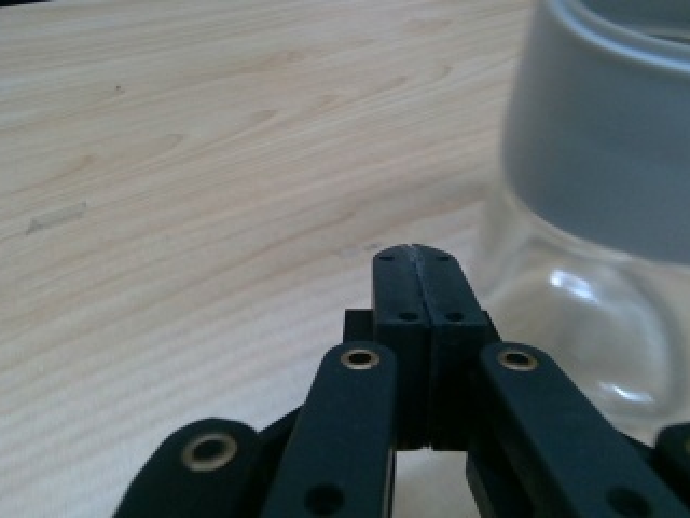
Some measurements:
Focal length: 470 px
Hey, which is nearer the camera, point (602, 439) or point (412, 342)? point (602, 439)
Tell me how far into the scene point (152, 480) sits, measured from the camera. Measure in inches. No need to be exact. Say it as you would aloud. two inches
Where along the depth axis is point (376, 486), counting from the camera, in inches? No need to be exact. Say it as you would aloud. two inches
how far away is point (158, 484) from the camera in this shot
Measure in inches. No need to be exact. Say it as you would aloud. two inches
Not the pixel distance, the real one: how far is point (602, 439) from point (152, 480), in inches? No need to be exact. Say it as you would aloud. two inches
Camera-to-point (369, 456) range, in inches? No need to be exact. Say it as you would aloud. two inches
